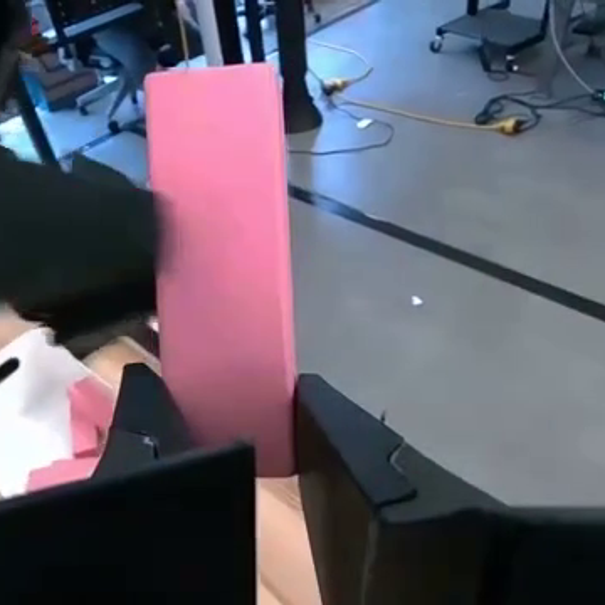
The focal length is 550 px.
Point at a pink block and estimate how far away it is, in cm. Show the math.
Position in the image: (217, 140)
Endpoints: (158, 275), (289, 268)
Size in pixels = sqrt((289 - 158)^2 + (275 - 268)^2) = 131 px
Real size: about 2.4 cm
Distance from the camera = focal length * real size / size in pixels = 550 * 2.4 / 131 = 10.1 cm
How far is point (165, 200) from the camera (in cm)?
9.6
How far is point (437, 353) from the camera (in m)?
1.654
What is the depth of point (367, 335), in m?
1.750
